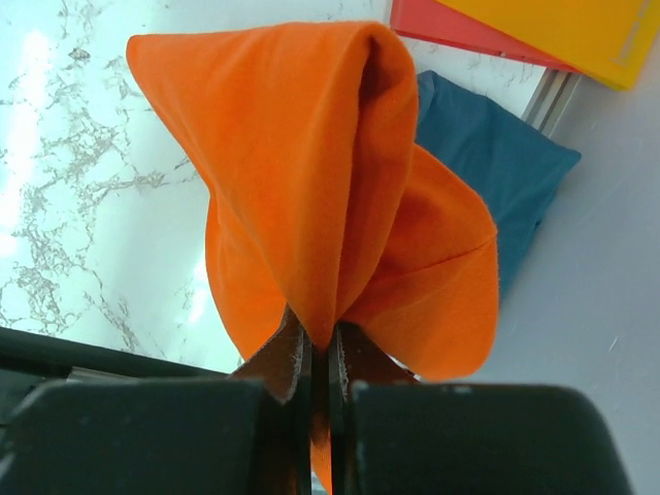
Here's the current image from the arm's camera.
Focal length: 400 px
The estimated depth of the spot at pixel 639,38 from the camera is 35.1 cm.
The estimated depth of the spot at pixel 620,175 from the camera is 35.4 cm.
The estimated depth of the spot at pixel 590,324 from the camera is 33.9 cm.
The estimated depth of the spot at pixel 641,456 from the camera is 28.1 cm.
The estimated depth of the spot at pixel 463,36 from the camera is 32.0 cm.
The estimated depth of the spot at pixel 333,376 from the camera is 7.8 cm.
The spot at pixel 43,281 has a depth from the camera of 32.6 cm.
